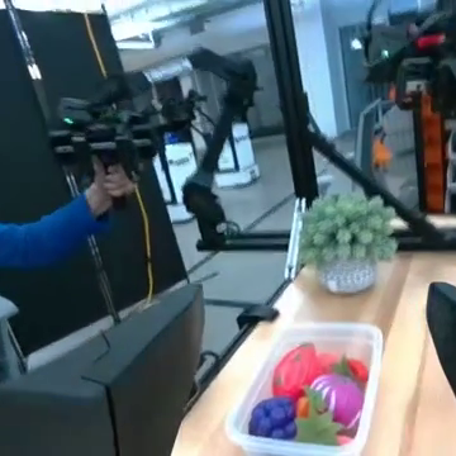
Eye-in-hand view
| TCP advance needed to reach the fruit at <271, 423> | 17.1 cm. |
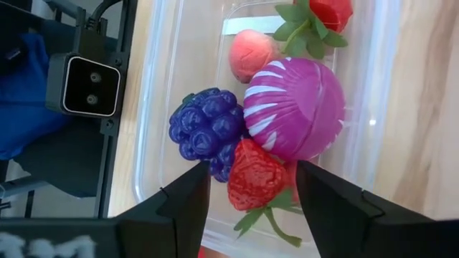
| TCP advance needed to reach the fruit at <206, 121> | 2.1 cm. |
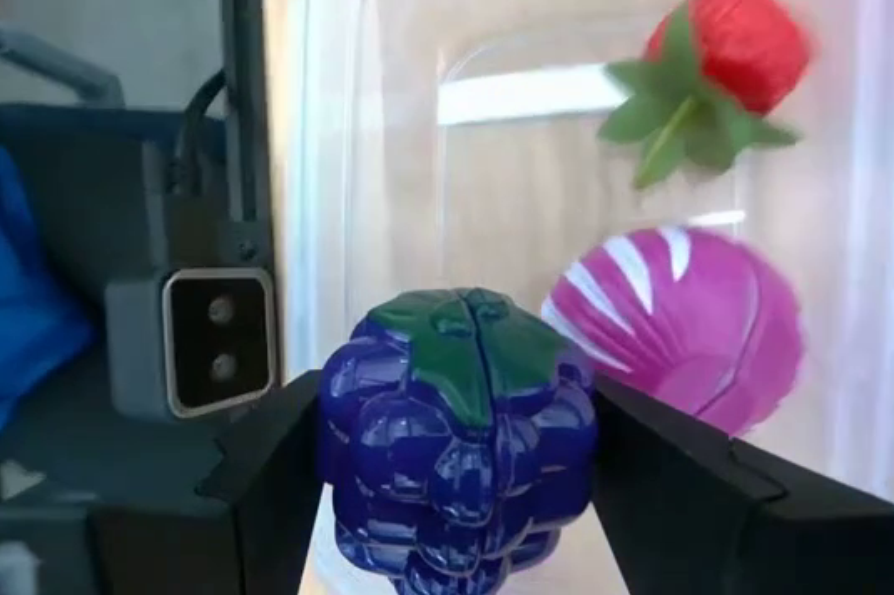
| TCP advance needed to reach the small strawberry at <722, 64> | 2.8 cm. |
